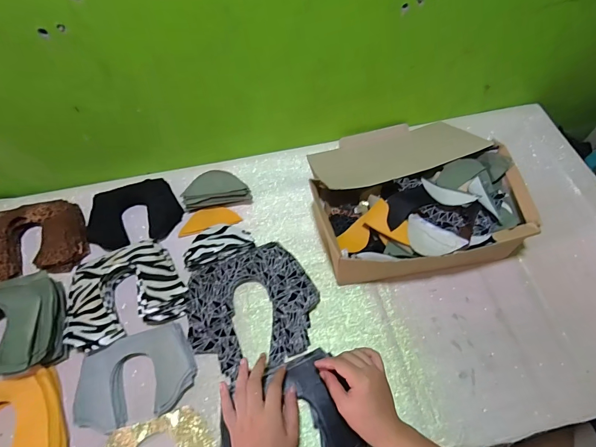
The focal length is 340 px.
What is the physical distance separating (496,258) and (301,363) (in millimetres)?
384

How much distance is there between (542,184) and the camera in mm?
616

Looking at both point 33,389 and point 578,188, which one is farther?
point 578,188

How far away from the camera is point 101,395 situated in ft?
1.623

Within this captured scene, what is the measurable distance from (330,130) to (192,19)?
0.305 meters

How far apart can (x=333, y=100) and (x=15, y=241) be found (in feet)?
2.017

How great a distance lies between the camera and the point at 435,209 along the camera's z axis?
54.6 centimetres

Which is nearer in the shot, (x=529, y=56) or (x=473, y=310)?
(x=473, y=310)

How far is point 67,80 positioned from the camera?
1.752 ft

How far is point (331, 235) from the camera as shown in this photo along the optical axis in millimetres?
510

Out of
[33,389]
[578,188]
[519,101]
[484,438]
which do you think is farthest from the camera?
[519,101]

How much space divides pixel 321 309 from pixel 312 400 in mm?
138

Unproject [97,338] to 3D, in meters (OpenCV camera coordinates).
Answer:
(-0.286, 0.166, 0.516)

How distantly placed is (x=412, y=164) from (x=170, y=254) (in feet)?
1.567

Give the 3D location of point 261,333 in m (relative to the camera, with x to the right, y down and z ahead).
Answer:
(-0.057, 0.178, 0.548)

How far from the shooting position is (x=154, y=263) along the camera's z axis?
565 mm

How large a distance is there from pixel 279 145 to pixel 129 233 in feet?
1.084

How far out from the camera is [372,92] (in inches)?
24.46

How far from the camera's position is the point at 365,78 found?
599 millimetres

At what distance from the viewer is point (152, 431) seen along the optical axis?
486 mm

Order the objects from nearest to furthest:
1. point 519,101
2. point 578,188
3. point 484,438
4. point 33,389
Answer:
point 484,438
point 33,389
point 578,188
point 519,101

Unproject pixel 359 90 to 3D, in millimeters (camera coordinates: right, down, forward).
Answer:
(117, -247, 616)
